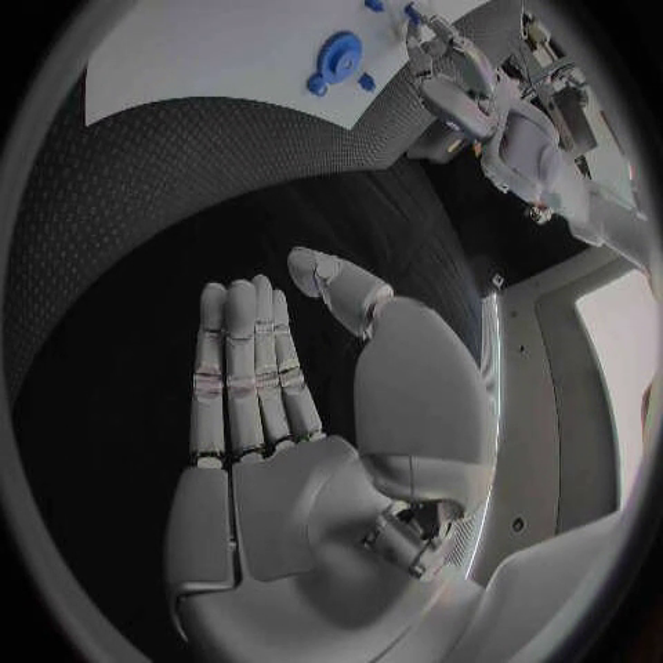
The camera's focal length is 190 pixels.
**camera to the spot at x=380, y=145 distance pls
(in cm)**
about 42.1 centimetres

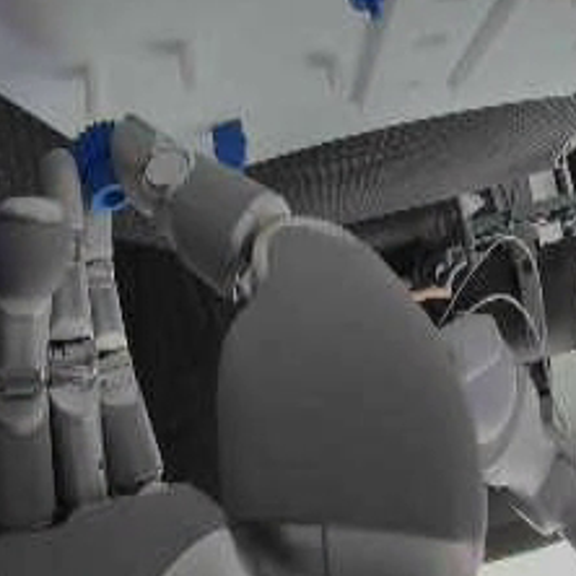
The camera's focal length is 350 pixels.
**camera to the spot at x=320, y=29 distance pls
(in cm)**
about 14.2 centimetres

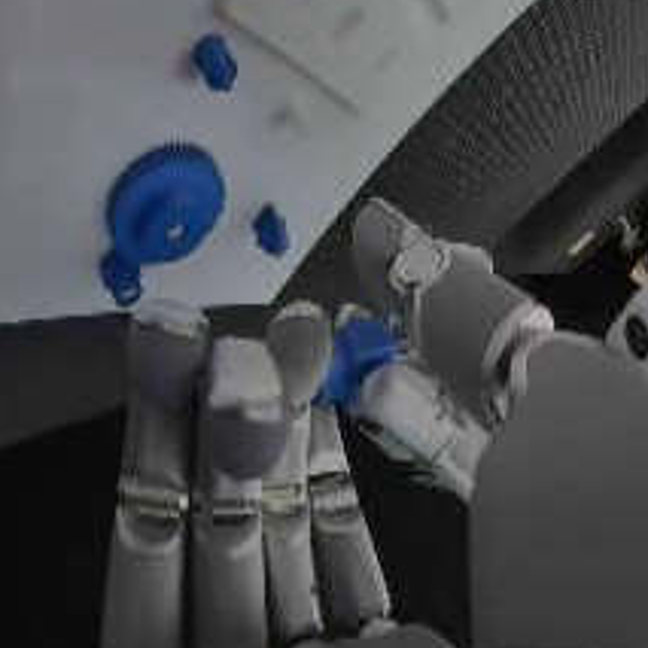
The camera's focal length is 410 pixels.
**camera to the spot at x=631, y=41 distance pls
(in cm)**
about 31.1 centimetres

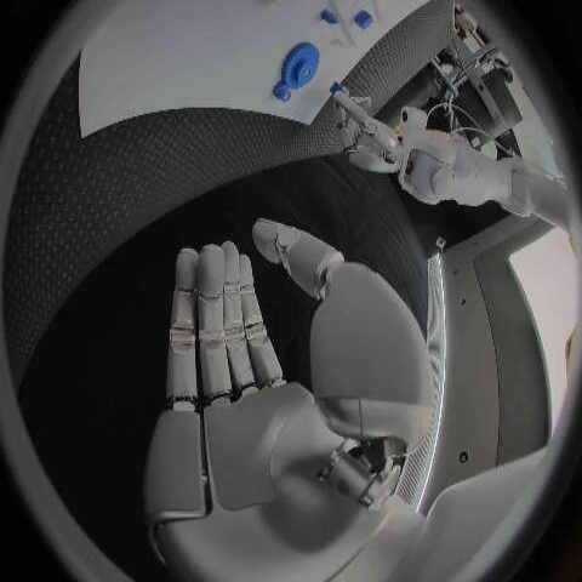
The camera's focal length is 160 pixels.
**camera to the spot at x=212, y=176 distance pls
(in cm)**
about 23.3 centimetres

